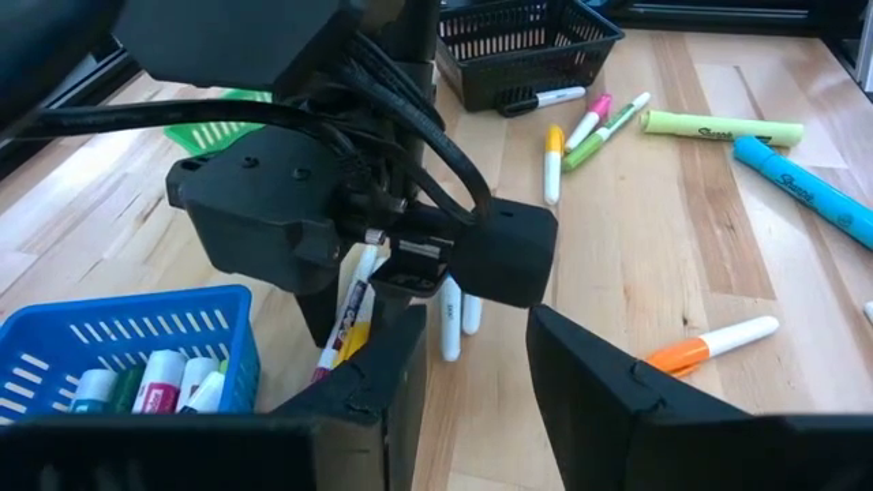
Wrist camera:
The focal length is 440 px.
Want the green basket at (201, 137) closer to the image centre? Push it from which side, right or left?
Options: right | left
=> left
Sliding the green basket at (201, 137) straight sideways out of the frame, which way is the shorter trip, right or left?
Options: left | right
=> left
